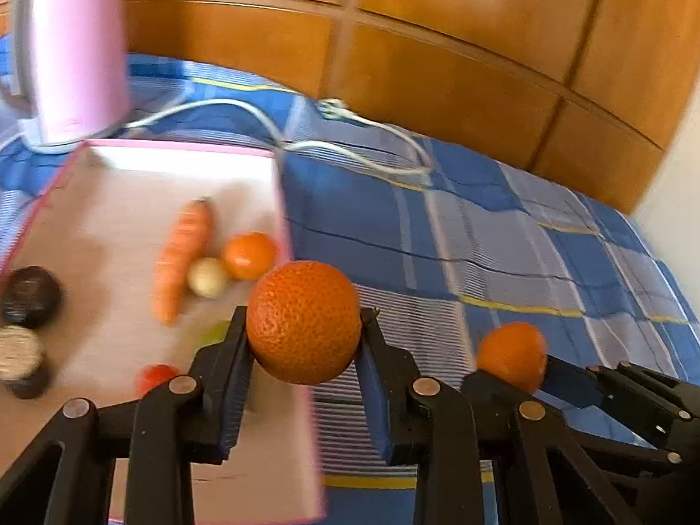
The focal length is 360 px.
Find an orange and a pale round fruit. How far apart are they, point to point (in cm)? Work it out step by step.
Orange: at (303, 309), depth: about 9.5 cm
Pale round fruit: at (209, 278), depth: about 21.5 cm
Offset across the image: about 5.8 cm
Depth offset = 21.5 - 9.5 = 12.0 cm
Straight-line distance = sqrt(offset across the image^2 + depth offset^2) = sqrt(5.8^2 + 12.0^2) = 13.3 cm
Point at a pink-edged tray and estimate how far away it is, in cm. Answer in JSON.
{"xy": [99, 225], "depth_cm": 25.2}
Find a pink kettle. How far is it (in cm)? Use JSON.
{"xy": [70, 96], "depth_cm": 29.2}
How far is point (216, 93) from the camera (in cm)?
47.5
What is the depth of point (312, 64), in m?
0.480
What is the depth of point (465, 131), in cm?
51.9
